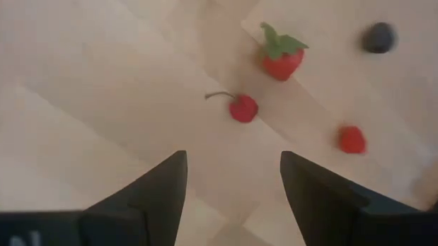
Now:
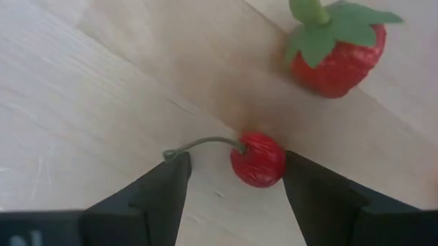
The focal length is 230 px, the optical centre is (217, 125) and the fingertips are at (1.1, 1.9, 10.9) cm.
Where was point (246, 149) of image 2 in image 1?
[237, 100]
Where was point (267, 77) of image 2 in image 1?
[250, 66]
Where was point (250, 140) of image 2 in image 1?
[240, 96]
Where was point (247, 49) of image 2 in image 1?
[241, 51]
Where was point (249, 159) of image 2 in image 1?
[239, 106]
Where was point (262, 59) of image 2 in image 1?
[249, 56]
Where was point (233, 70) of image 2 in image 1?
[233, 60]
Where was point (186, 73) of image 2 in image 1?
[208, 58]
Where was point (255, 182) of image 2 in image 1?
[241, 118]
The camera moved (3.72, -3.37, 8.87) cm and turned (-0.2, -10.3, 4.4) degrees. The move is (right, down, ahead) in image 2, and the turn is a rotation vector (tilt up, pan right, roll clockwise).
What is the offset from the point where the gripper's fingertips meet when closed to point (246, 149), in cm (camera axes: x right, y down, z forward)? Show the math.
Match in image 1: (237, 100)
Lens distortion: small
Without the rotation = (237, 100) rotated by (0.2, 10.3, -4.4) degrees = (278, 95)
Disparity in y = 95 − 149 = -54 px
Pixels from centre = 95 − 125 = -30 px
Depth = (focal length × move down − pixels from centre × move ahead) / disparity = (230 × (-3.37) − (-30) × 8.87) / (-54) = (-775.1 − (-266.1)) / (-54) = -509 / (-54) = 9.4 cm
Right of the camera = (x − centre x) × depth / focal length = (246 − 217) × 9.4 / 230 = 1.2 cm
Down from the camera = (y − centre y) × depth / focal length = (149 − 125) × 9.4 / 230 = 1.0 cm
From the fingertips = (right, down, depth) − fingertips = (1.2, 1.0, 9.4) − (1.1, 1.9, 10.9) = (0.1, -0.9, -1.5) cm
Between the fingers? maybe
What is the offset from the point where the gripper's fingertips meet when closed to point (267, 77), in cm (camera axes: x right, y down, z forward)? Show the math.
Match in image 1: (250, 66)
Lens distortion: small
Without the rotation = (250, 66) rotated by (0.2, 10.3, -4.4) degrees = (289, 59)
Disparity in x = 289 − 267 = 22 px
Pixels from centre = 289 − 217 = 72 px
Depth = (focal length × move right − pixels from centre × move ahead) / disparity = (230 × 3.72 − 72 × 8.87) / 22 = (855.6 − 638.64) / 22 = 216.96 / 22 = 9.9 cm
Right of the camera = (x − centre x) × depth / focal length = (267 − 217) × 9.9 / 230 = 2.2 cm
Down from the camera = (y − centre y) × depth / focal length = (77 − 125) × 9.9 / 230 = -2.1 cm
From the fingertips = (right, down, depth) − fingertips = (2.2, -2.1, 9.9) − (1.1, 1.9, 10.9) = (1.1, -4.0, -1.0) cm
Between the fingers? no
